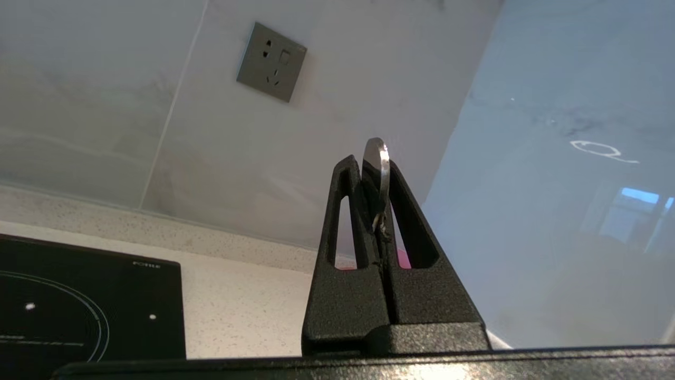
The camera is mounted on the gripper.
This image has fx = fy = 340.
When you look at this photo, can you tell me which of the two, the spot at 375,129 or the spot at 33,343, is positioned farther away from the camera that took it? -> The spot at 375,129
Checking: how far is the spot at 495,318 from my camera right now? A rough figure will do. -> About 0.60 meters
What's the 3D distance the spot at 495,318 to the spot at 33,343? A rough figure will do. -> About 0.63 meters
